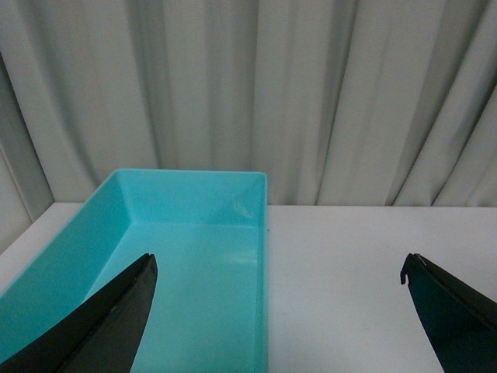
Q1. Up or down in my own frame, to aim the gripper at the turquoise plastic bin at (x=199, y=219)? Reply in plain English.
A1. Move the gripper down.

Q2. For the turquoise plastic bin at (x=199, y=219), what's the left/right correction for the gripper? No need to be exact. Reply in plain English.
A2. It comes to 9 cm left.

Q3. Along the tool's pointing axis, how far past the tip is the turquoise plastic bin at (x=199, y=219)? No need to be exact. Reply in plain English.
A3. Still 35 cm.

